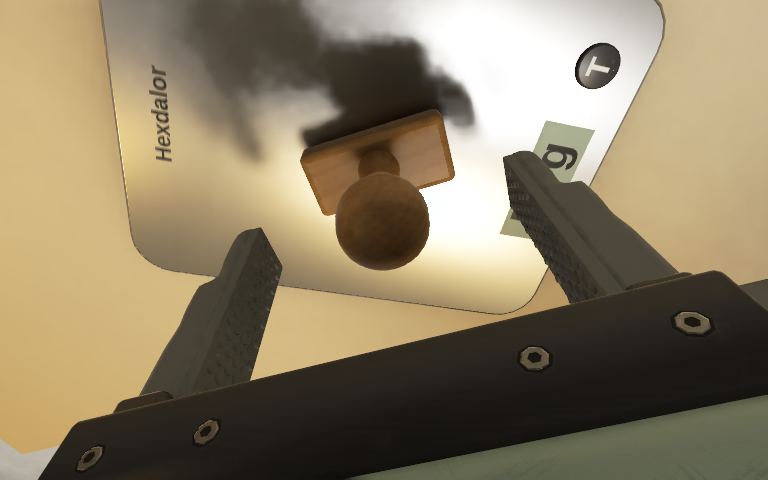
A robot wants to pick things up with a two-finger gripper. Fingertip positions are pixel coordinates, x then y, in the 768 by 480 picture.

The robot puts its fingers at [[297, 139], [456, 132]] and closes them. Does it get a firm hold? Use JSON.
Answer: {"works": false, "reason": "slips"}

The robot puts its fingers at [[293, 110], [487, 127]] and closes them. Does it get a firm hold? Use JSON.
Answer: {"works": false, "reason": "misses"}

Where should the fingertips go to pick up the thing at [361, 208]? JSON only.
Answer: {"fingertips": [[309, 202], [454, 192]]}

